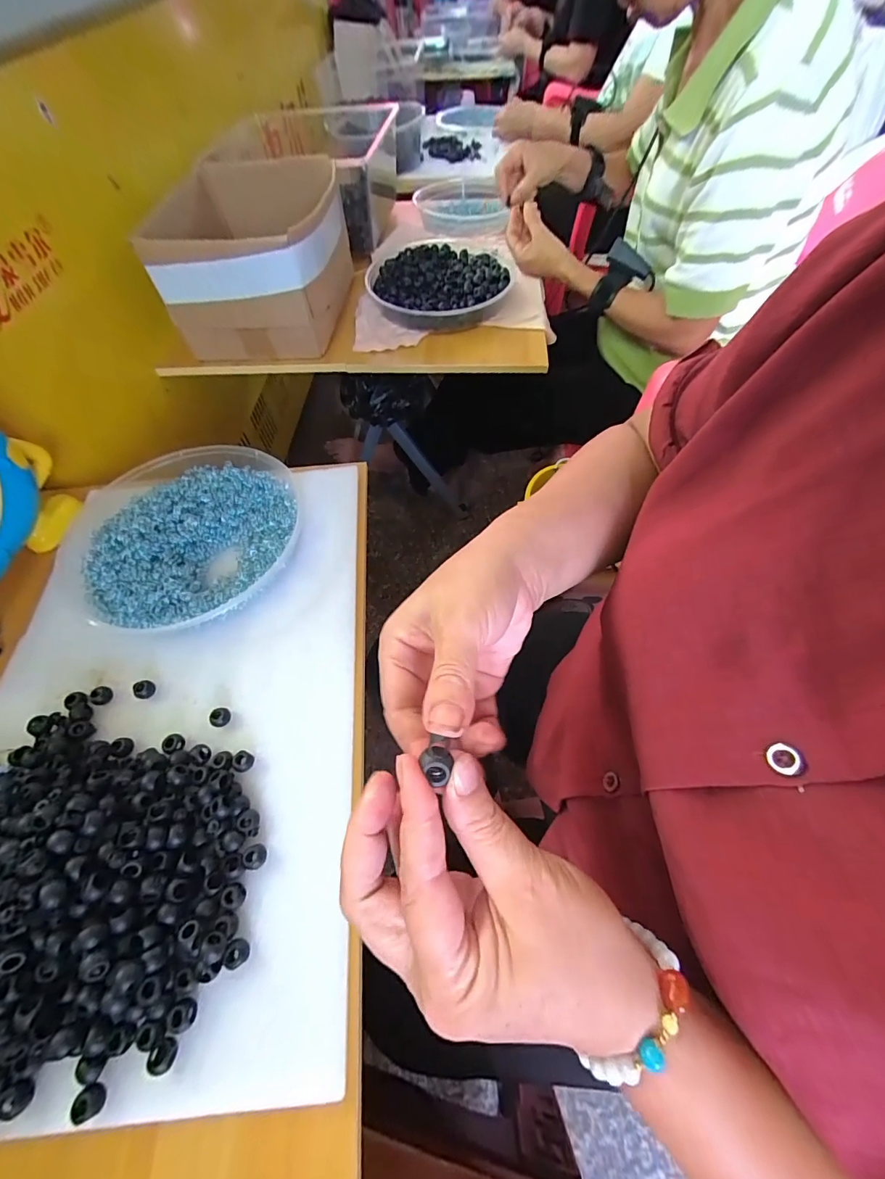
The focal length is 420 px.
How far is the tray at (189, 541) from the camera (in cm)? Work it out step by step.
Edges: (90, 538), (297, 536)
Physical span ~ 21.6 cm
Apparent span = sqrt((297 - 90)**2 + (538 - 536)**2) = 207 px
Distance = focal length * physical span / apparent span = 420 * 21.6 / 207 = 43.8 cm
